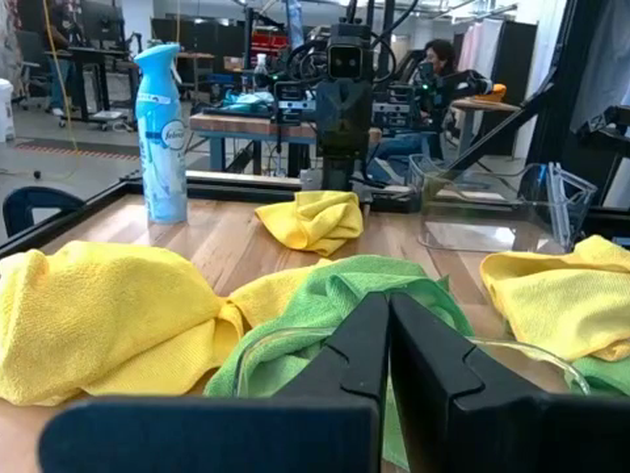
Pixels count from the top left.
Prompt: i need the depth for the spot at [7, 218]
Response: 0.62 m

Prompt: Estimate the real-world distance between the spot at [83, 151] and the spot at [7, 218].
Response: 4.21 m

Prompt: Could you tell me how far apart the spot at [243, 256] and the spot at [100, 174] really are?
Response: 3.64 m

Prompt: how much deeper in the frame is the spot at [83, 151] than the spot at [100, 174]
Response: 0.60 m

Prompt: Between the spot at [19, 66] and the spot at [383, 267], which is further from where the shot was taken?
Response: the spot at [19, 66]

